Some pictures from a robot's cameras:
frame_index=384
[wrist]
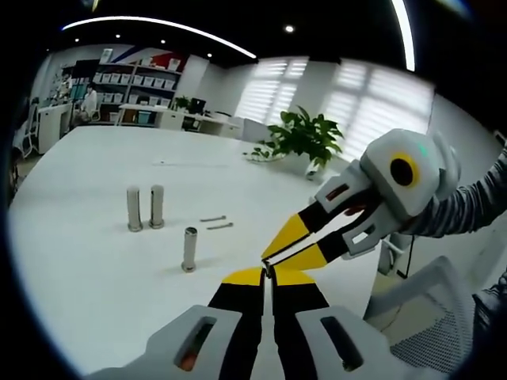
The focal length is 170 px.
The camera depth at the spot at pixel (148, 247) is 0.2 metres.
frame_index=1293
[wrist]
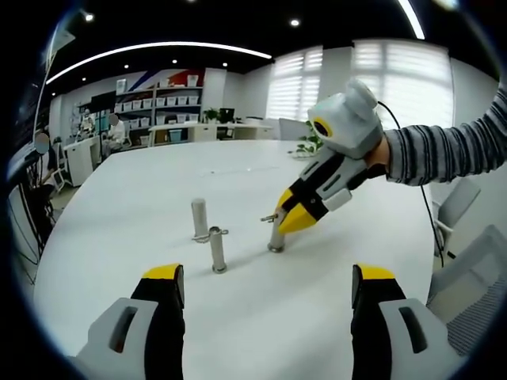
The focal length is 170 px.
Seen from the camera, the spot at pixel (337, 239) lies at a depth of 0.3 metres.
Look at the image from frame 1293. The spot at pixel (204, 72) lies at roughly 3.9 metres from the camera.
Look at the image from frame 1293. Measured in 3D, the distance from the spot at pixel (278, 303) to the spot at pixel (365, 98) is 0.2 metres.
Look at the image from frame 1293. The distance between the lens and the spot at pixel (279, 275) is 0.2 metres.
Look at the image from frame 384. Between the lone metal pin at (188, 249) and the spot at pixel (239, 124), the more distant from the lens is the spot at pixel (239, 124).
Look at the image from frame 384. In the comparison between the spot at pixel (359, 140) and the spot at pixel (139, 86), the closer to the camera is the spot at pixel (359, 140).
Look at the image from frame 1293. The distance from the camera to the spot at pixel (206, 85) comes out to 4.1 metres.
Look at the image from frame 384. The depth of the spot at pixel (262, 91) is 3.4 metres.
